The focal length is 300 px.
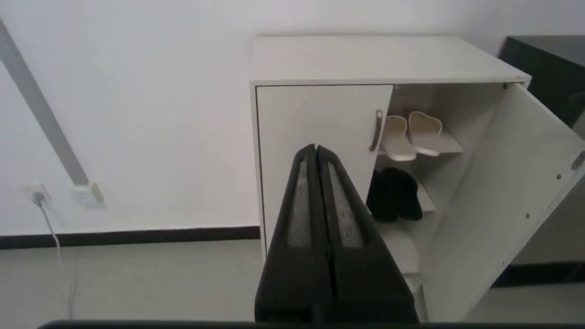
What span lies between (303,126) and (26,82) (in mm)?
681

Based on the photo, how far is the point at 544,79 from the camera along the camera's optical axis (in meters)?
0.64

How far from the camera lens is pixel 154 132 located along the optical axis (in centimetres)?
82.0

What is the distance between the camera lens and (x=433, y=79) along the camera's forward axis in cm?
50.0

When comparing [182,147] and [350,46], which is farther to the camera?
[182,147]

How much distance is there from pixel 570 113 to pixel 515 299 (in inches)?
29.42

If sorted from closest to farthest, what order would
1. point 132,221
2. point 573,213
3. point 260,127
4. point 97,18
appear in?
point 260,127
point 97,18
point 573,213
point 132,221

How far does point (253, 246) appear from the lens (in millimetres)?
1095

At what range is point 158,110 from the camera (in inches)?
30.76

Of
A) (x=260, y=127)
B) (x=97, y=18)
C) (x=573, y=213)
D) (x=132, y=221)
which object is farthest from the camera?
(x=132, y=221)

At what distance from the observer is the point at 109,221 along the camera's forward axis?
1.02 metres

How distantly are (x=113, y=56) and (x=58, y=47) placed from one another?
11.7 centimetres

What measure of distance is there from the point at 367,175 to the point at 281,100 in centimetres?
25.3

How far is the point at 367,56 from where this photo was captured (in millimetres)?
579

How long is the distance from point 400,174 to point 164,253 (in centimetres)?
85.0

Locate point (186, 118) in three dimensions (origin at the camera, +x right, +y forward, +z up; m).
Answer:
(-0.280, 0.802, 0.136)

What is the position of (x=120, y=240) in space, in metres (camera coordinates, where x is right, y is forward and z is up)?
(-0.612, 1.064, -0.258)

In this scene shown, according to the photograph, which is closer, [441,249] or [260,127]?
[260,127]

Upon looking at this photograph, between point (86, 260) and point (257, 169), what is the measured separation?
863mm

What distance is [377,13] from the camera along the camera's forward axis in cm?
68.1

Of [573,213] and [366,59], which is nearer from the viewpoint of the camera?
[366,59]

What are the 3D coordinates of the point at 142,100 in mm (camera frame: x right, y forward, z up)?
(-382, 762, 174)

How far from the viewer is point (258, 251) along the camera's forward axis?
1079 millimetres
